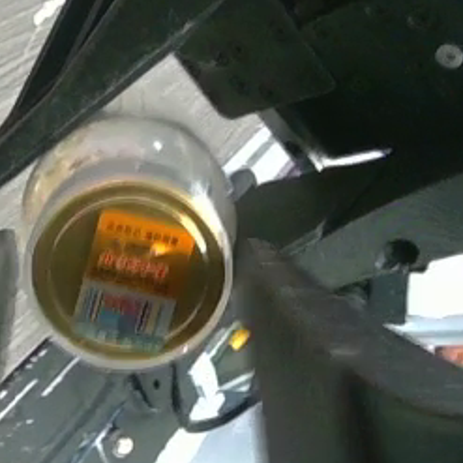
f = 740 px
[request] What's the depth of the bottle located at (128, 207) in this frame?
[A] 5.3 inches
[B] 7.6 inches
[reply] A
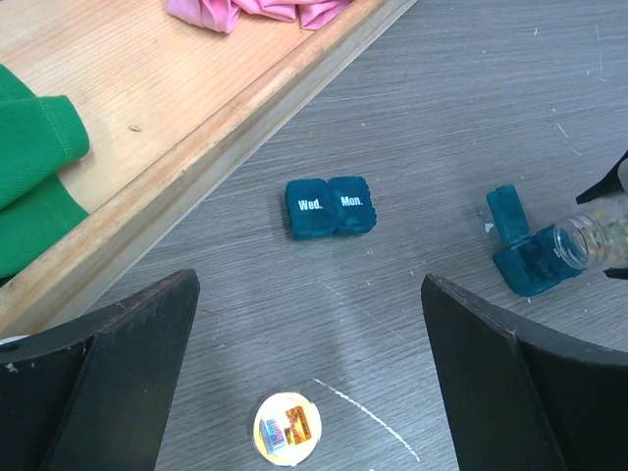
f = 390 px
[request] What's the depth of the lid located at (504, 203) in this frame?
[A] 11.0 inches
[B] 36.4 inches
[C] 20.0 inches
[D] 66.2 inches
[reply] A
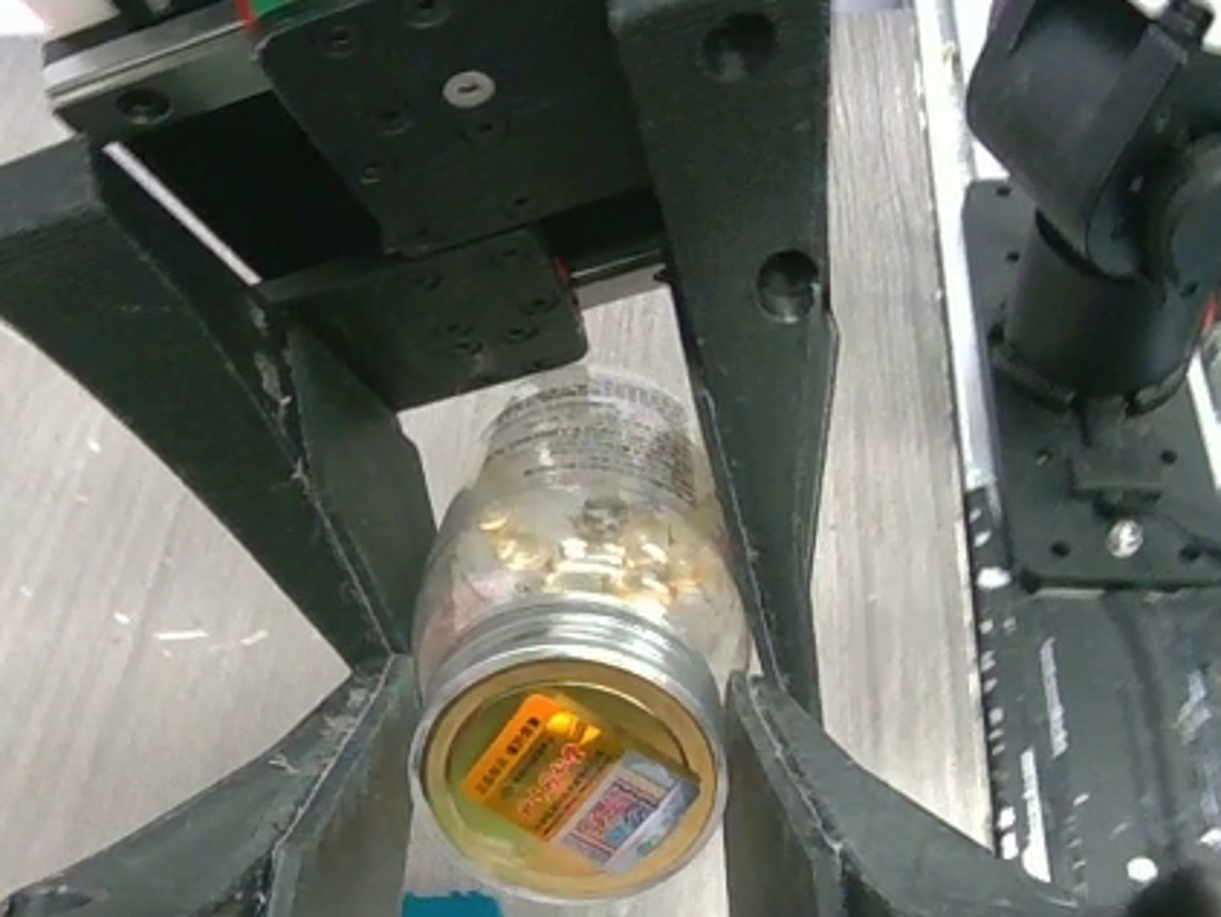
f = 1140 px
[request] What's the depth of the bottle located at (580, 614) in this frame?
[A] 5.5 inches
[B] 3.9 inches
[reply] A
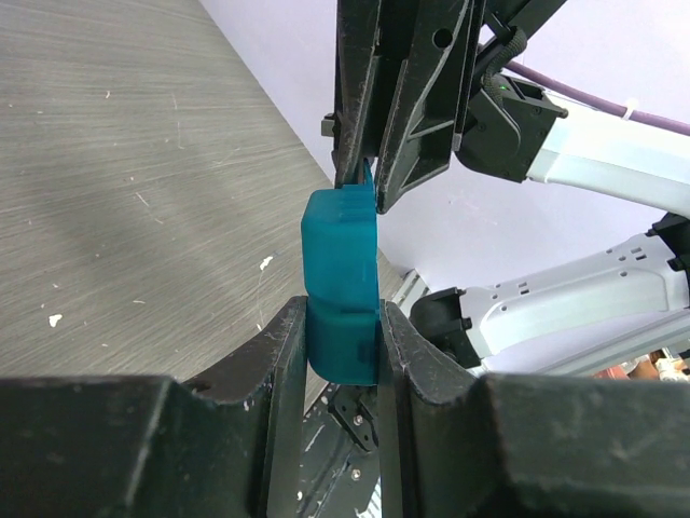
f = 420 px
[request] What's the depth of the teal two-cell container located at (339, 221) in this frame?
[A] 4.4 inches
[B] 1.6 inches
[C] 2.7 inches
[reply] A
